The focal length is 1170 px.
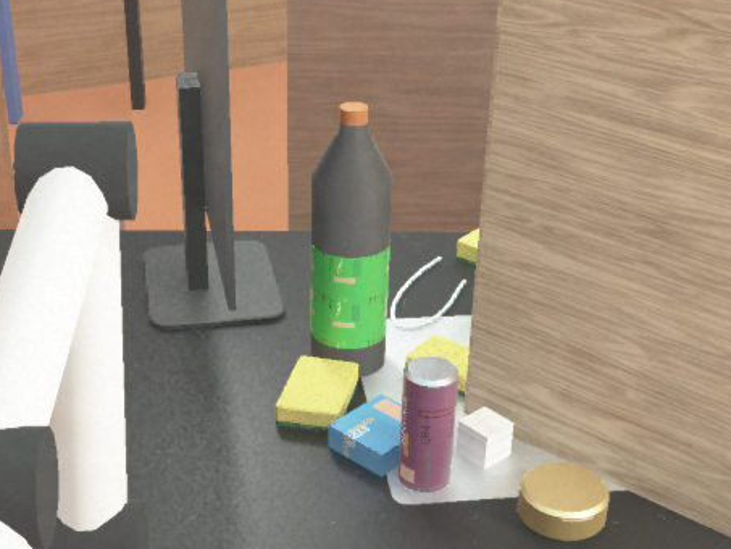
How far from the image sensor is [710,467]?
110.1 centimetres

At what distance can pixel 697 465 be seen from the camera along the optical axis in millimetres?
1110

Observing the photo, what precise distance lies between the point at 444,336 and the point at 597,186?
40.7 cm

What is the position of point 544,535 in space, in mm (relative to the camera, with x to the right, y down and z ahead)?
(169, 246, 1100)

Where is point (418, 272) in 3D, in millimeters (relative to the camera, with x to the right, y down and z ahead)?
(71, -3, 1571)

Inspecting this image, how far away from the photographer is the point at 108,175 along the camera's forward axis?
0.82 m

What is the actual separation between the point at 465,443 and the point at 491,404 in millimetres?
66

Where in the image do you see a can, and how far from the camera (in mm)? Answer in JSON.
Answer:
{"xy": [562, 501], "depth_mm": 1099}

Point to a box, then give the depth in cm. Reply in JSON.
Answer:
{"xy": [370, 435], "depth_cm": 119.5}

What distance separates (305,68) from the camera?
2769mm

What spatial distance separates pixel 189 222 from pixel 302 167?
144.5 cm

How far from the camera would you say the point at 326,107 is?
2.81 m

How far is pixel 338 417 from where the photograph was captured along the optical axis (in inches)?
48.61

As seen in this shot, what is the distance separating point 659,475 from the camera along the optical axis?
114.2cm

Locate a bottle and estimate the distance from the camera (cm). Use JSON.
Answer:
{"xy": [350, 246], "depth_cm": 126.3}

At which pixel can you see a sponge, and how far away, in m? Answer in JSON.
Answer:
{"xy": [317, 394], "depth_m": 1.263}

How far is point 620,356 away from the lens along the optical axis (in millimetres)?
1123
